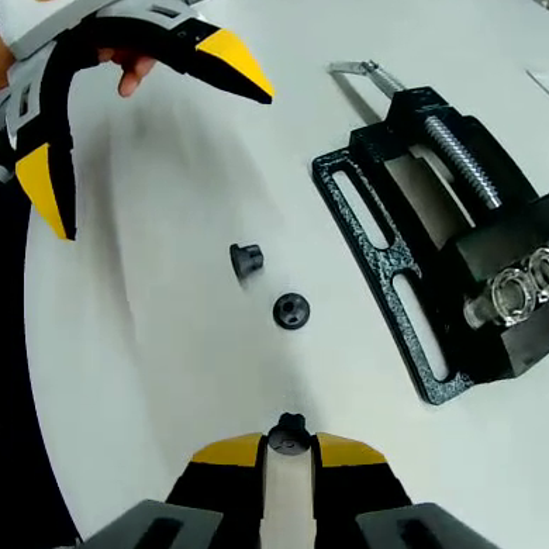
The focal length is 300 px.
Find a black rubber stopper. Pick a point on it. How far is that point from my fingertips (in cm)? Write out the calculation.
Where the fingertips would meet: at (296, 430), depth ≈ 12.5 cm
Black rubber stopper: at (290, 308), depth ≈ 14.2 cm
Forward = object depth − fingertip depth = 14.2 − 12.5 = 1.7 cm
Right of the fingertips ≈ -0.2 cm
Down from the fingertips ≈ -5.5 cm
Total distance = √(forward² + right² + down²) = √(1.7² + (-0.2)² + (-5.5)²) = 5.8 cm
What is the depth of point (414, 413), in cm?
13.0
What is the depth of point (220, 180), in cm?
18.1
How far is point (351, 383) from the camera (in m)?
0.139
